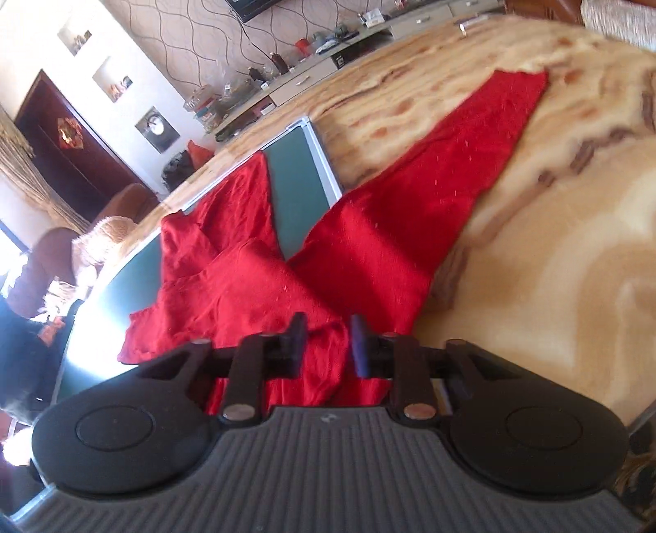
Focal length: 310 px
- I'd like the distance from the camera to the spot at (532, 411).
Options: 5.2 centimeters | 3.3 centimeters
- 5.2 centimeters
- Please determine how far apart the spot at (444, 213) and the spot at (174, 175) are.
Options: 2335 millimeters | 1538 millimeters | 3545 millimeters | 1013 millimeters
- 2335 millimeters
